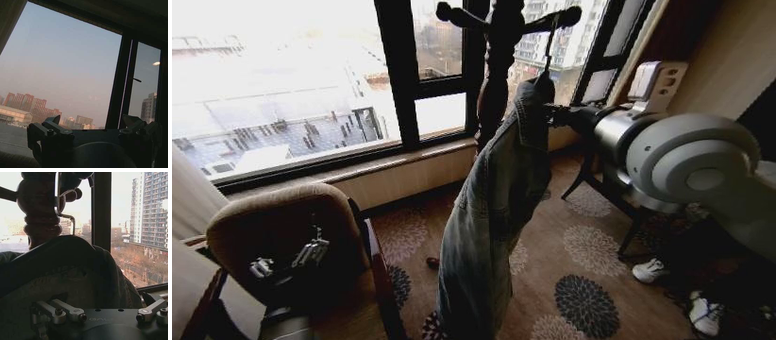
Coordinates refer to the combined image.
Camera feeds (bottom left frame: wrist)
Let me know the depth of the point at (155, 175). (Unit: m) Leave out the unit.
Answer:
1.320
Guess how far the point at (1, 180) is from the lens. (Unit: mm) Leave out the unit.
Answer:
1086
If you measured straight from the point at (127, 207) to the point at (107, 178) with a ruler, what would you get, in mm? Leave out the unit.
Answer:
285
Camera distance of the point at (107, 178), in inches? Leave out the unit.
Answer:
47.5
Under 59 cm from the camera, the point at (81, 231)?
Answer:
No
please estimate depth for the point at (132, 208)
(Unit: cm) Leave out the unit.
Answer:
133.2
